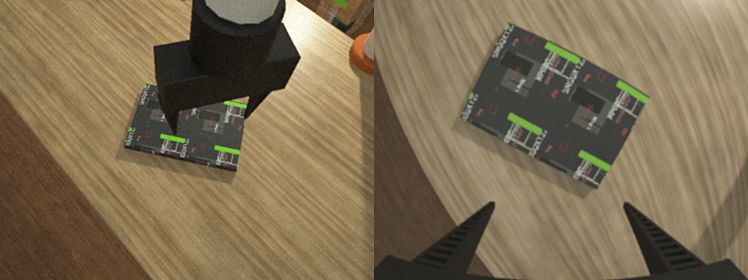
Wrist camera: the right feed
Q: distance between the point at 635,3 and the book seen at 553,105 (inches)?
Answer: about 6.4in
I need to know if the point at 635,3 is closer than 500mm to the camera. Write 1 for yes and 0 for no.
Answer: 1
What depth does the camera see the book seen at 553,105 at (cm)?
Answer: about 25.1cm
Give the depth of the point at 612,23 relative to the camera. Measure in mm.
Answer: about 247mm
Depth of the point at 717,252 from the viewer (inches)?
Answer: about 11.8in
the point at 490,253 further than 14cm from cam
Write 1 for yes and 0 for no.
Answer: 1
